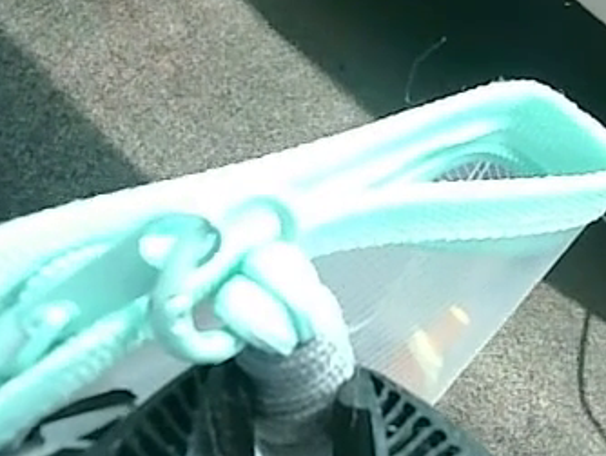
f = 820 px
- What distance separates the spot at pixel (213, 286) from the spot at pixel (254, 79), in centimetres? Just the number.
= 28.1
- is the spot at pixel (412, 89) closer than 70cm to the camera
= yes
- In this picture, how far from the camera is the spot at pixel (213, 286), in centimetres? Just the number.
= 11.7
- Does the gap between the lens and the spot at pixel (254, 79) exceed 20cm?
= yes
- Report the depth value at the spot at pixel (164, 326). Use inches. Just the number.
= 4.5
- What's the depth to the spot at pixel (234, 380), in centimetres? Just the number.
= 11.9
